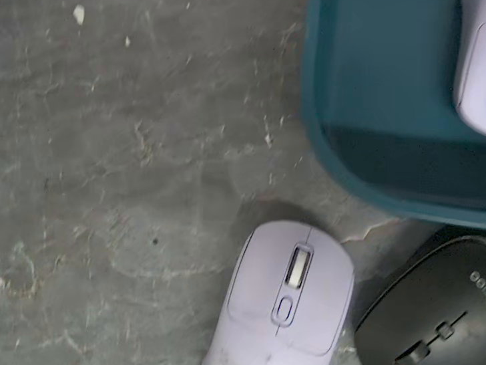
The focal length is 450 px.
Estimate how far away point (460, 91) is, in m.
0.235
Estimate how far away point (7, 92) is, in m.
0.261
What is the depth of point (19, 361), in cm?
23.5
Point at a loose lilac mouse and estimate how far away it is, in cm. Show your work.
Pixel: (275, 341)
Endpoints: (217, 323), (330, 362)
Apparent span = √((330 - 217)² + (362 - 323)²) = 120 px
Physical span ≈ 5.4 cm
Distance = focal length × physical span / apparent span = 450 × 5.4 / 120 = 20.2 cm
